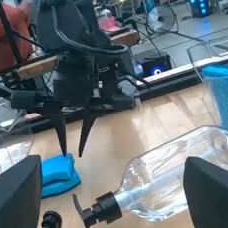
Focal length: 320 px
**Question:** In terms of distance to the camera, which is greater: the spot at (x=201, y=167) or the spot at (x=173, y=114)? Format: JSON
**Answer:** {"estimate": "spot at (x=173, y=114)"}

**Question:** Guess how far the spot at (x=75, y=134) is from the lens. Measure in centimeters. Format: JSON
**Answer:** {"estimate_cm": 71.4}

**Question:** Length of the straight line joining the spot at (x=2, y=197) and the spot at (x=201, y=167), in centimeters? Format: JSON
**Answer:** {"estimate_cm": 5.8}

**Question:** What depth would a depth sensor at the camera report for the spot at (x=25, y=117), in centimeters? Format: JSON
**Answer:** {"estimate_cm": 80.9}

